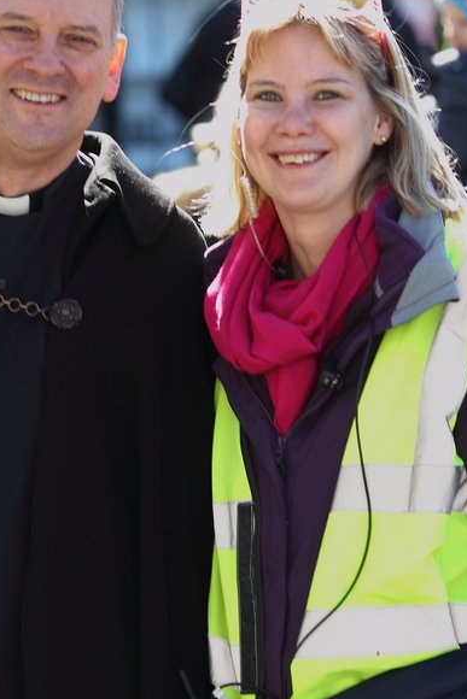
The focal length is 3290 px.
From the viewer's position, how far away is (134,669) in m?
5.57

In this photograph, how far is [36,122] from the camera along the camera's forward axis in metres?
5.64

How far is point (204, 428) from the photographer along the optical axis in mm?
5619

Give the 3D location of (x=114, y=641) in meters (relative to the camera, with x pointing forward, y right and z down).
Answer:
(5.54, -0.20, 0.49)

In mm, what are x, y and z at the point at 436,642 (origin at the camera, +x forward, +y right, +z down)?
(5004, 309, 447)

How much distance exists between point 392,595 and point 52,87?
1.17 meters

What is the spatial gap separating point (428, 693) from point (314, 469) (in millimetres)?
399

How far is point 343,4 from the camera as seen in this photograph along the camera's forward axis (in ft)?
17.3

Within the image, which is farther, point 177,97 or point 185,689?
point 177,97

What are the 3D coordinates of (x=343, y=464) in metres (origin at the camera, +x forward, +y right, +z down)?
(5.07, 0.17, 0.18)

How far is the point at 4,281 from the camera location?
5705 mm

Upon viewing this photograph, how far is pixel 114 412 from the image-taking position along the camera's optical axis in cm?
561

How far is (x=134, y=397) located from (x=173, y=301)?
21 cm

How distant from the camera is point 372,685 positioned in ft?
16.6

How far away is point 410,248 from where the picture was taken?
5074mm

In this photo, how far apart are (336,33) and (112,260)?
2.37 feet

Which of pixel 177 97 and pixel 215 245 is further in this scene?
pixel 177 97

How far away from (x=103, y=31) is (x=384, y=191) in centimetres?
74

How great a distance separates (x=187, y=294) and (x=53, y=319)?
0.28 metres

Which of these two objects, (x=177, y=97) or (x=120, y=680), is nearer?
(x=120, y=680)

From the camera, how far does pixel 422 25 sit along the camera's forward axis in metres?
20.9
